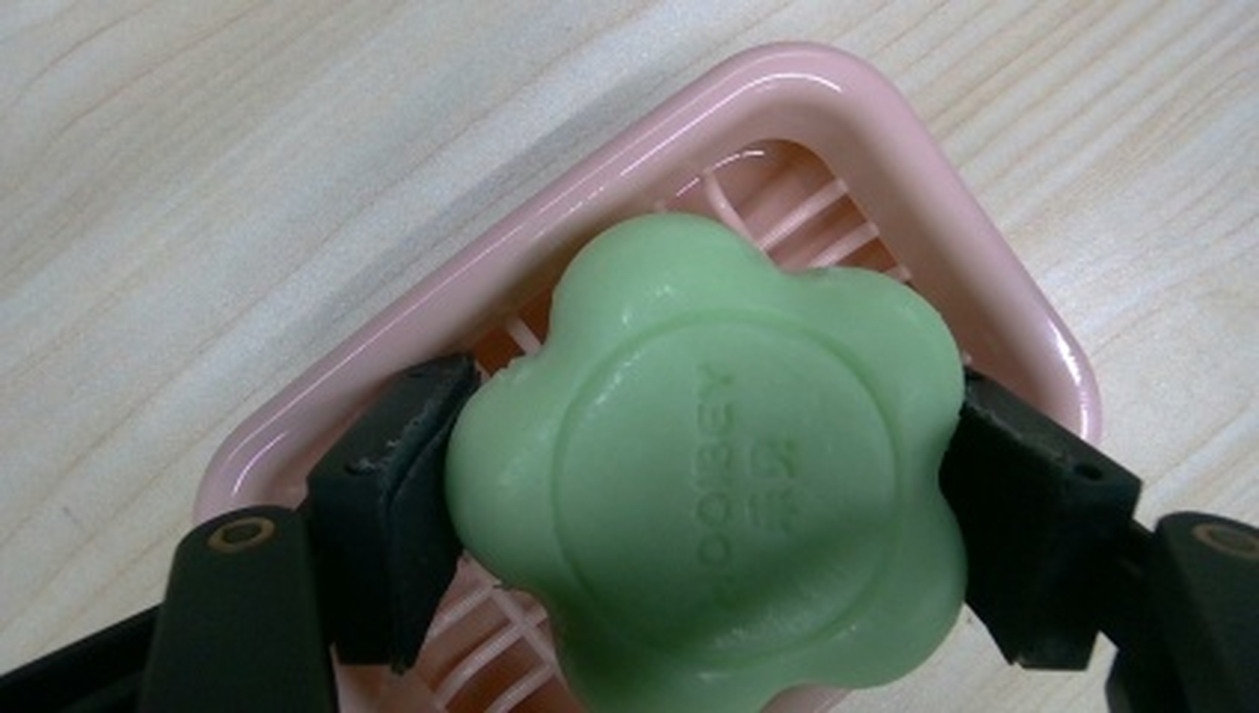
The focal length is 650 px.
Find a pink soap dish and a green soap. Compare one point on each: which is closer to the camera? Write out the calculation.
Pink soap dish: at (788, 150), depth ≈ 11.1 cm
Green soap: at (693, 461), depth ≈ 6.9 cm
Comparison: 6.9 < 11.1
Closer: green soap
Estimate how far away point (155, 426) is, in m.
0.120
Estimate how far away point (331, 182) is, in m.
0.120
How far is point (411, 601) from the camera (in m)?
0.069
